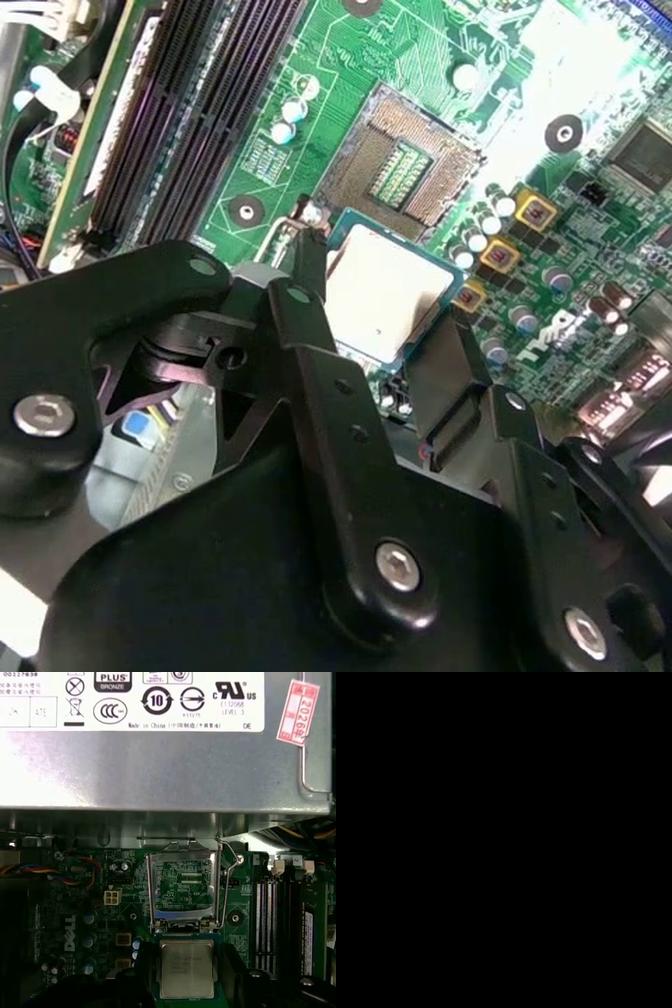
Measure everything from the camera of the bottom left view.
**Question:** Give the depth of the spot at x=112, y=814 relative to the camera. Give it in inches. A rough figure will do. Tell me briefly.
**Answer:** The distance between the lens and the spot at x=112, y=814 is 3 in.

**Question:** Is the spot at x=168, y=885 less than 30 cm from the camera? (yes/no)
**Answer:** Yes.

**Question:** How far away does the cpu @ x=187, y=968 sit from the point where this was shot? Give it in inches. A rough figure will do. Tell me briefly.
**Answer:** Along the camera's viewing axis, the cpu @ x=187, y=968 is 6 in out.

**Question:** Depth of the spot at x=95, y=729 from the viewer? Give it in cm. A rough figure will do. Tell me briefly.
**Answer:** From the viewpoint of this photo, the spot at x=95, y=729 is 6 cm away.

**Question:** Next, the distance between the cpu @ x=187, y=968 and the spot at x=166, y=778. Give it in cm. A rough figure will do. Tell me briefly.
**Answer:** The spot at x=166, y=778 lies at a distance from the cpu @ x=187, y=968 of about 12 cm.

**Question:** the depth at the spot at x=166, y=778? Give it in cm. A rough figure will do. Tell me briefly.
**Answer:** Relative to the camera, the spot at x=166, y=778 sits at a depth of 6 cm.

